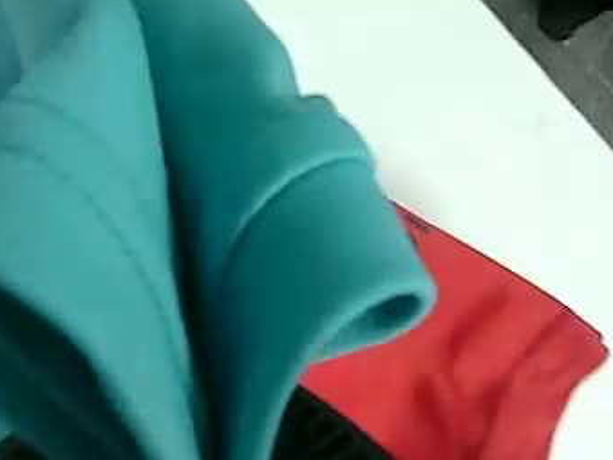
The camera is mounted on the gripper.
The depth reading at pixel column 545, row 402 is 29.2 cm.
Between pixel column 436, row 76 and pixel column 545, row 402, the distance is 15.8 cm.
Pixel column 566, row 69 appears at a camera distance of 148.7 cm.
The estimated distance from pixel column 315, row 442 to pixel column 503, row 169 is 30.7 cm.
